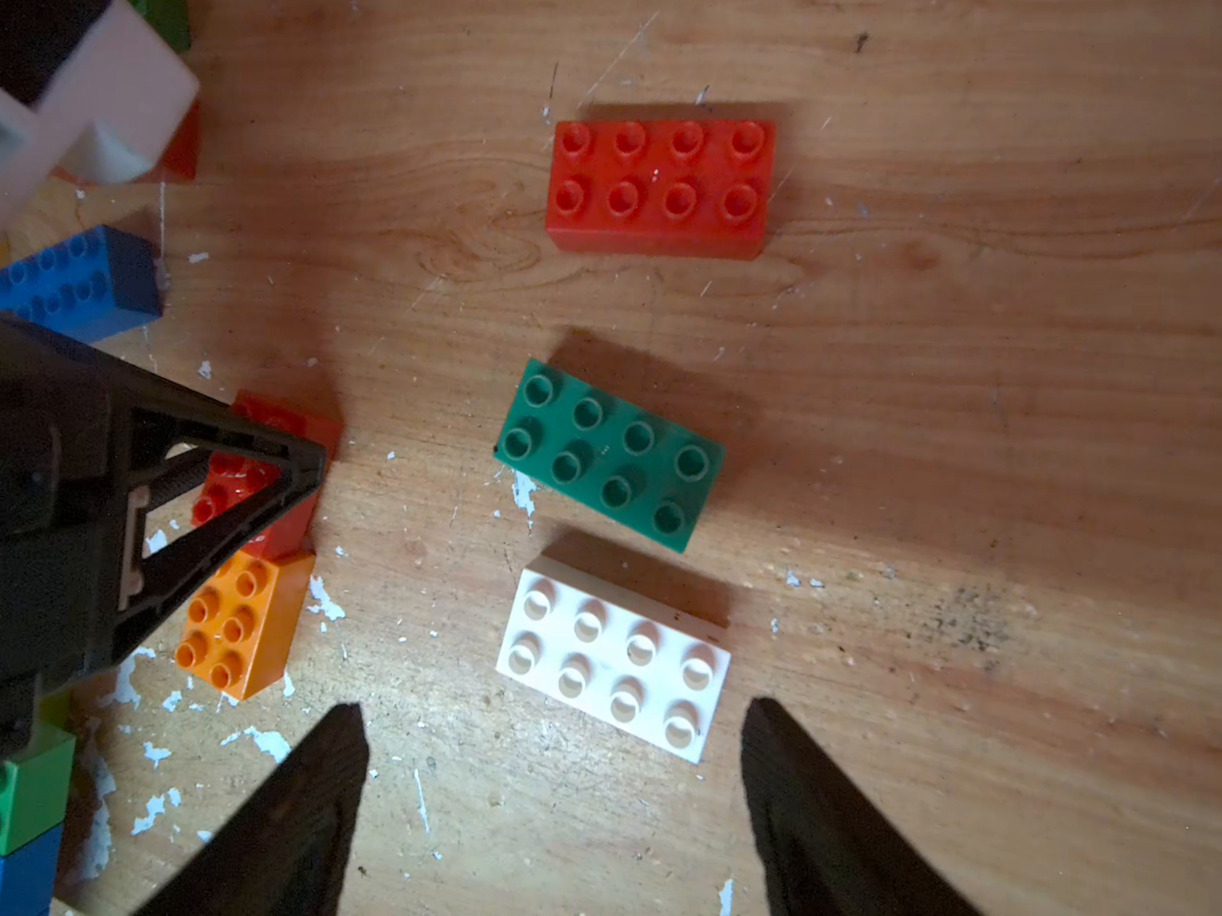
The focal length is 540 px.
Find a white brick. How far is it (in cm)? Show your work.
Location: (614, 661)
Opposite edges: (509, 616), (718, 700)
Size in the image = √((718 − 509)² + (700 − 616)²) = 225 px
Physical size ≈ 6.4 cm
Distance = focal length × physical size ÷ size in the image = 540 × 6.4 ÷ 225 = 15.4 cm
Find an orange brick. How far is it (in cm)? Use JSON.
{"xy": [240, 620], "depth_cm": 19.1}
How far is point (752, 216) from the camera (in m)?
0.147
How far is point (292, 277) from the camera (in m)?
0.210
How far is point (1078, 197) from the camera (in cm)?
14.7
